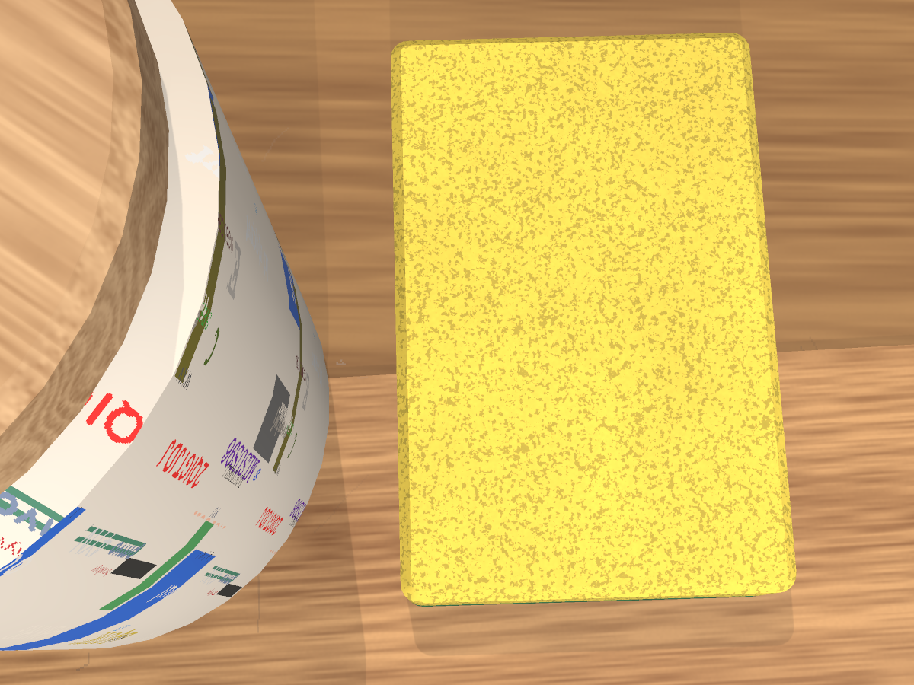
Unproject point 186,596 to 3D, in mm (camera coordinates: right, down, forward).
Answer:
(-43, 40, 202)

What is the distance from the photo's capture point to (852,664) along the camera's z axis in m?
0.239

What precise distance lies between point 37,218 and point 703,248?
0.149 meters

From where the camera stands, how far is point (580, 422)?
0.737 ft

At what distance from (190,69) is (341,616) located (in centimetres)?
13.7

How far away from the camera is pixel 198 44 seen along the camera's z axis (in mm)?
269

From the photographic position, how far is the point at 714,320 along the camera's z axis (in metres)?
0.229

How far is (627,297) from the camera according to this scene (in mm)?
230

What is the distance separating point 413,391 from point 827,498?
0.085 meters

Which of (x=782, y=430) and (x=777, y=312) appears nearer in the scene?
(x=782, y=430)

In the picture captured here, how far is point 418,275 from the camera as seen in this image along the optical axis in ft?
0.757

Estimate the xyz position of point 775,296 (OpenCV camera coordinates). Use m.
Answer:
(0.065, -0.009, 0.257)

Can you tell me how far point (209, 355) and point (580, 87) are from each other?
0.412 ft

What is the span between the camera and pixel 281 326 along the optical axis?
0.577ft

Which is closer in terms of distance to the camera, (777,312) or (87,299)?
(87,299)

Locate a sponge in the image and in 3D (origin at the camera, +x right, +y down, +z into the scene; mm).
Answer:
(584,323), at (23, -3, 229)

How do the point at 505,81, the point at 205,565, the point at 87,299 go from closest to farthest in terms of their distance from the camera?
the point at 87,299, the point at 205,565, the point at 505,81

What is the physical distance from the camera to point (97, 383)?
0.383 ft
